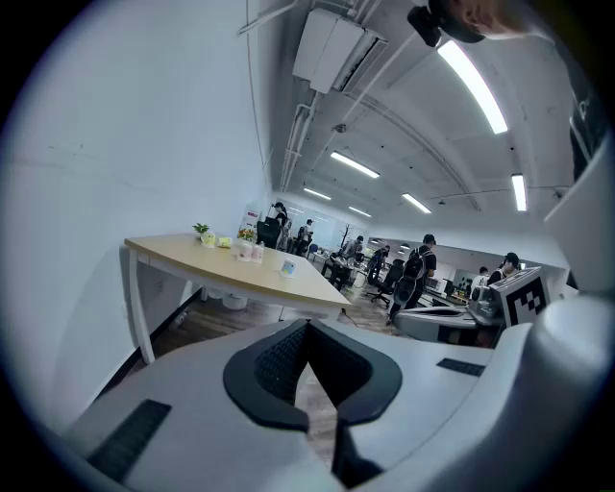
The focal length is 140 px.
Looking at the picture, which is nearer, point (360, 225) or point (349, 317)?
point (349, 317)

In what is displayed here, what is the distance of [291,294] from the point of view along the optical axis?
0.534 metres

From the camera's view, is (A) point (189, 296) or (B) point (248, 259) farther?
(A) point (189, 296)

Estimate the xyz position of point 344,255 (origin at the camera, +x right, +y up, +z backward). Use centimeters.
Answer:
(62.2, -13.8, -241.2)

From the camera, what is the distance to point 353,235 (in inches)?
224.78

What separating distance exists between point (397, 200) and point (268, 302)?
6440mm

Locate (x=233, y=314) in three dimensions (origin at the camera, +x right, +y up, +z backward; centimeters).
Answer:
(-80.2, -72.6, -136.4)

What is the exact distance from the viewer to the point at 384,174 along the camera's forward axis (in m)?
4.102

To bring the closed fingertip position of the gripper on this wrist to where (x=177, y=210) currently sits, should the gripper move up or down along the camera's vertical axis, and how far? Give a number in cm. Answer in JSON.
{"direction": "up", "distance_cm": 28.8}

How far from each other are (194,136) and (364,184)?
567.5cm

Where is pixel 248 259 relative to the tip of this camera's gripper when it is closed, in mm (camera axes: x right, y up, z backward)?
(-330, -17, -638)

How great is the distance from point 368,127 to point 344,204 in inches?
123.96

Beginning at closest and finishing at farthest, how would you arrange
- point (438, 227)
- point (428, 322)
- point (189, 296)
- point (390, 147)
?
point (428, 322) < point (189, 296) < point (390, 147) < point (438, 227)

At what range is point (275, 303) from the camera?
0.538 m

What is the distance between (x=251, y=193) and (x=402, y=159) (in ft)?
12.763

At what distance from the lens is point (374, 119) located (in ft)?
7.424

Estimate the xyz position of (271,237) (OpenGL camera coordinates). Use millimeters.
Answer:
(-696, 176, -2704)

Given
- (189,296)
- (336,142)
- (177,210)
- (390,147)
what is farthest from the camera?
(336,142)

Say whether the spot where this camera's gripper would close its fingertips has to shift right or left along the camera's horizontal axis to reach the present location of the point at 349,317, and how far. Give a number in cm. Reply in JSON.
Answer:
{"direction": "right", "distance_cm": 67.0}

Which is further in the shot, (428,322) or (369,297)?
(369,297)

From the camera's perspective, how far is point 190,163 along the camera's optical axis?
2.311ft

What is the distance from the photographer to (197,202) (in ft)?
3.126

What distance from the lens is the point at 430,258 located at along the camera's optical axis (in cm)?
194.8

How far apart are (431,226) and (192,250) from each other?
642.0 cm

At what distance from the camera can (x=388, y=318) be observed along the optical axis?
8.218 feet

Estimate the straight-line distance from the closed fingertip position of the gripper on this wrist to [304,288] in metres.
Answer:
0.535

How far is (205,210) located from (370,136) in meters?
3.761
